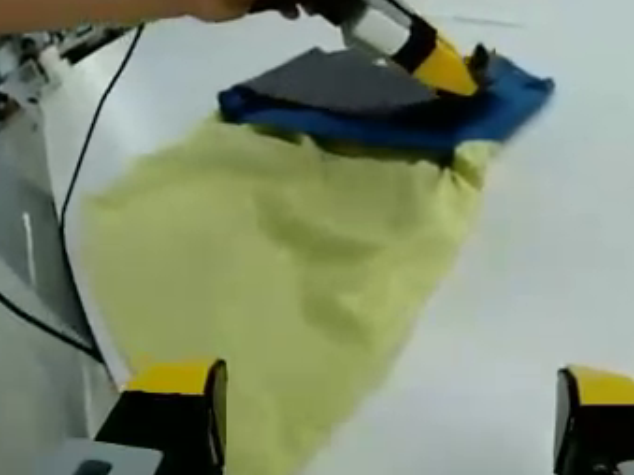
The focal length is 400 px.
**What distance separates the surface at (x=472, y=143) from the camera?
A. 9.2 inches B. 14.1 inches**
A

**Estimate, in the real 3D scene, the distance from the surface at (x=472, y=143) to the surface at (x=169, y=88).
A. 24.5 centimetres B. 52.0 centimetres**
B

